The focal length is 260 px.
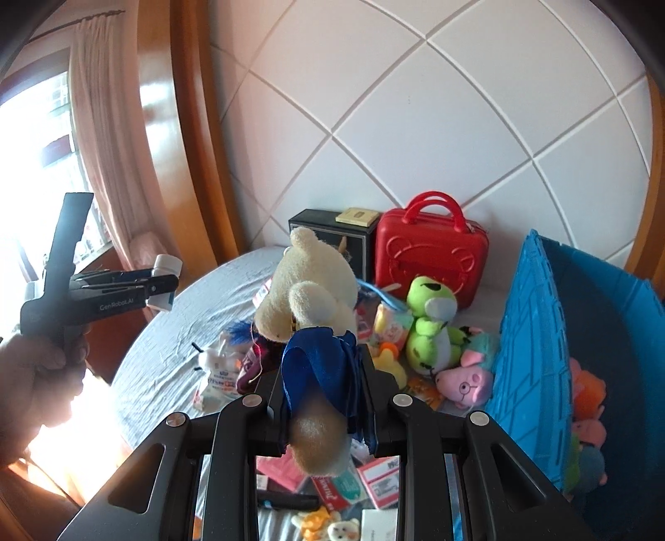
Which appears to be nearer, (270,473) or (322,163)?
(270,473)

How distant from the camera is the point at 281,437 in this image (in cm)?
7.0

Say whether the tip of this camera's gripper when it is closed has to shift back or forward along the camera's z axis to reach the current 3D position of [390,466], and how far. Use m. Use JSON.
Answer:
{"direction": "forward", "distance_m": 0.194}

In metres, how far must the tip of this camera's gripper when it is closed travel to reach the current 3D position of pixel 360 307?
0.457

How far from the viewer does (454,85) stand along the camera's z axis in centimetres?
45.5

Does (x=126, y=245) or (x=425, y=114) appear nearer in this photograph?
(x=425, y=114)

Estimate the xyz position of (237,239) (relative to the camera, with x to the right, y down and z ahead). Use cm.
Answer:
(-38.4, -18.8, 103.2)

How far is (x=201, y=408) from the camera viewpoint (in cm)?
46.2

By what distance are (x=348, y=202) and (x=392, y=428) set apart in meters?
0.808

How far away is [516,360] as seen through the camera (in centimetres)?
29.6

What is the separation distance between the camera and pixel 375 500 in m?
0.288

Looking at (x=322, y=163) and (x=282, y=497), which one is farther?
(x=322, y=163)

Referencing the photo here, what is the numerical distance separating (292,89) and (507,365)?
909 millimetres

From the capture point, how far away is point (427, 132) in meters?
0.573

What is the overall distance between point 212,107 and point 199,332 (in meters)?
0.798

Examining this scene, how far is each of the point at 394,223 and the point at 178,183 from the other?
34.65 inches

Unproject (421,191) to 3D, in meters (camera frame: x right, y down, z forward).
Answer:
(0.273, -0.271, 0.681)

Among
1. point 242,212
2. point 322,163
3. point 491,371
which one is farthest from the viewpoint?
point 242,212

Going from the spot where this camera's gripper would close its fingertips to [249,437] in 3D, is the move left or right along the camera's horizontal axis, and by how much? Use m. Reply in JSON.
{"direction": "left", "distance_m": 0.025}

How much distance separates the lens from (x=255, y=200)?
0.979 m

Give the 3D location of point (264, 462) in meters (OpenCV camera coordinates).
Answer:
(-0.106, 0.295, 0.342)

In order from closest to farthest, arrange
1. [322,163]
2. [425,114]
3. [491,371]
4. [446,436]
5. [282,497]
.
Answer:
[446,436] → [282,497] → [491,371] → [425,114] → [322,163]

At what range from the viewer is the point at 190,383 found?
535 millimetres

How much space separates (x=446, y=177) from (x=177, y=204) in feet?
3.490

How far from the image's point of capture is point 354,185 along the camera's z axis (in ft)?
2.515

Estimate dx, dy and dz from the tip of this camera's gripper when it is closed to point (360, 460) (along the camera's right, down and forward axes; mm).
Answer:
(52, 254, 220)

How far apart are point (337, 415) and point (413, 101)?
736mm
